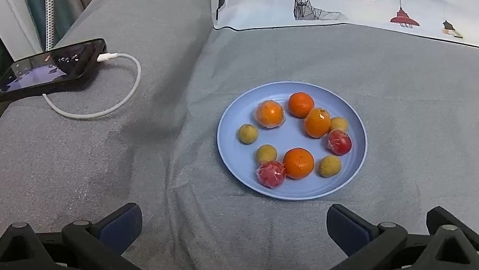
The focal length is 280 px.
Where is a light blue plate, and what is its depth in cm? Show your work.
Pixel: (239, 157)
Opposite edges: (217, 140), (366, 140)
Apparent size = 366 − 217 = 149 px
True size ≈ 19.8 cm
Distance from the camera = focal length × true size / apparent size = 280 × 19.8 / 149 = 37.2 cm
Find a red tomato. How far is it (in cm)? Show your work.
Pixel: (338, 142)
Opposite edges: (329, 132), (348, 152)
Apparent size = √((348 − 329)² + (152 − 132)²) = 28 px
True size ≈ 3.6 cm
Distance from the camera = focal length × true size / apparent size = 280 × 3.6 / 28 = 36.0 cm
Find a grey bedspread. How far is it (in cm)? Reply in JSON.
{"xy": [455, 119], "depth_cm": 37.3}
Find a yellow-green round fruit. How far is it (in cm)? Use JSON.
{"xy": [330, 166], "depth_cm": 33.1}
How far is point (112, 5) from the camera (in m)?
0.359
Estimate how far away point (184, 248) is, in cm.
28.1
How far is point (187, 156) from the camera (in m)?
0.377
